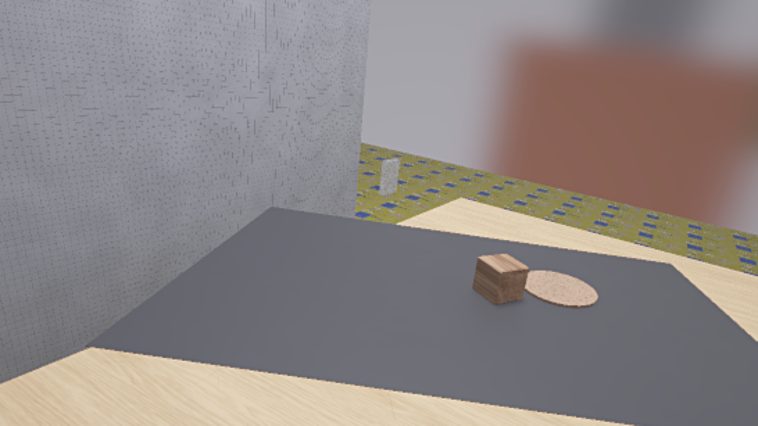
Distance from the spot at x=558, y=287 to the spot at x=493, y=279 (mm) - 116 mm
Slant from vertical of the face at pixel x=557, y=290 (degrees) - 90°
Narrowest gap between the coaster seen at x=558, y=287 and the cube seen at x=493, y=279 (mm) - 21 mm
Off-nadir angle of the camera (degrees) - 72°
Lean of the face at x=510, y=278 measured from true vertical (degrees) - 1°
